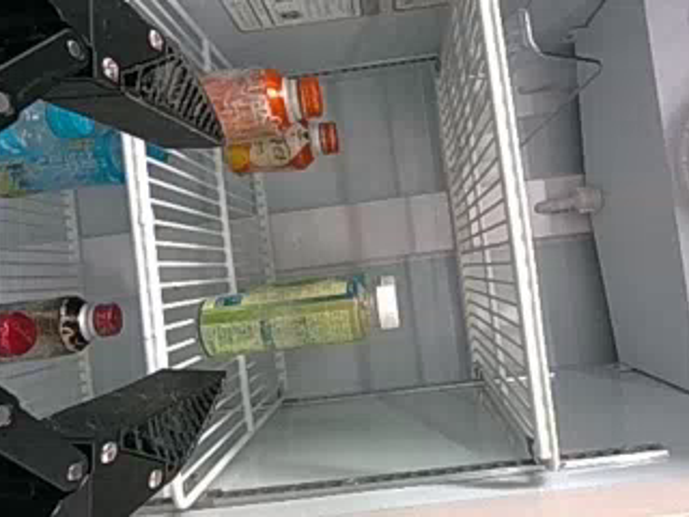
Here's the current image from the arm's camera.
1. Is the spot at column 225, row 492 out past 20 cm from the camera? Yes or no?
Yes
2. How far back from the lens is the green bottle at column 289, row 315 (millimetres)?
It's roughly 416 mm from the lens.
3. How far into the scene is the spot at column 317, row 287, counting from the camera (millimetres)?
About 430 mm.
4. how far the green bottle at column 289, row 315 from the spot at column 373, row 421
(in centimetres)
20.1 cm or so.
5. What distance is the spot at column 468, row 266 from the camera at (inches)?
It's 24.2 in away.
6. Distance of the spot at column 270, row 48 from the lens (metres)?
Depth: 0.597 m.
